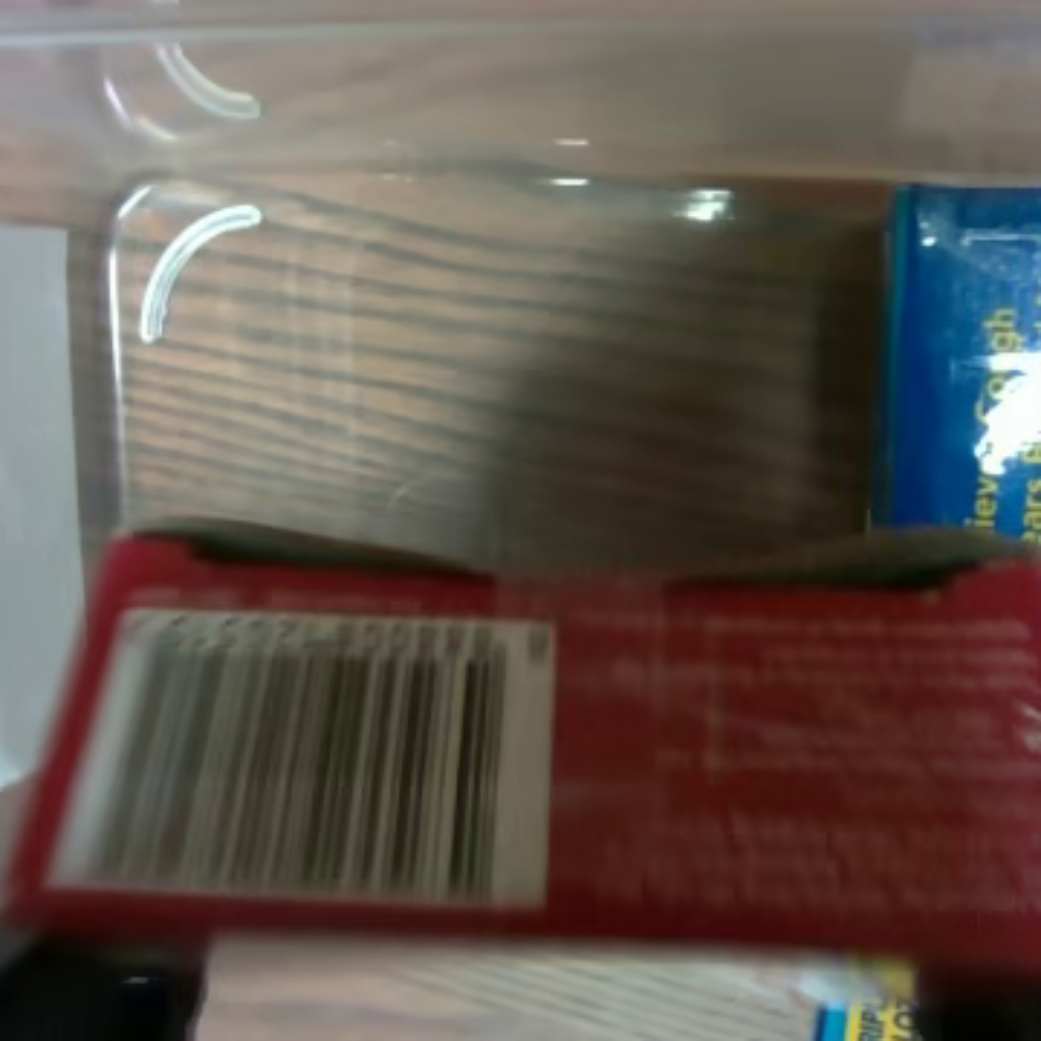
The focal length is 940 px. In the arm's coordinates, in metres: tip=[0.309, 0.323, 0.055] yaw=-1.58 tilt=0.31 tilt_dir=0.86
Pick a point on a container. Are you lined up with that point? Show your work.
Container: pixel (449, 293)
Where the gripper would land: (635, 642)
Gap right in the image: about -0.032 m
Gap up in the image: about 0.056 m
Image right, in the arm's axes = (cos(yaw), sin(yaw)) = (cos(-1.58), sin(-1.58)) = (-0.009, -1.000)
Image up, in the arm's axes = (-sin(yaw), cos(yaw)) = (1.000, -0.009)
Move = gap right * image right + gap up * image up = -0.032 * (-0.009, -1.000) + 0.056 * (1.000, -0.009) = (0.056, 0.031) m
Target = tip + move = (0.309, 0.323) + (0.056, 0.031) = (0.365, 0.354) m
Length of the move = sqrt(0.056^2 + 0.031^2) = 0.064 m
Lined up (within 0.02 m)? 0.064 >= 0.02, so no
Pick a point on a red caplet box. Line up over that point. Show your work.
Red caplet box: pixel (637, 761)
Where the gripper would land: (635, 642)
Gap right in the image: about 0.014 m
Gap up in the image: about 0.025 m (measured parallel to the ground, though from here the point appears below the landing spot)
Image right, in the arm's axes = (cos(yaw), sin(yaw)) = (cos(-1.58), sin(-1.58)) = (-0.009, -1.000)
Image up, in the arm's axes = (-sin(yaw), cos(yaw)) = (1.000, -0.009)
Move = gap right * image right + gap up * image up = 0.014 * (-0.009, -1.000) + 0.025 * (1.000, -0.009) = (0.025, -0.014) m
Target = tip + move = (0.309, 0.323) + (0.025, -0.014) = (0.334, 0.309) m
Length of the move = sqrt(0.025^2 + (-0.014)^2) = 0.029 m
Lined up before moving (within 0.02 m)? 0.029 >= 0.02, so no
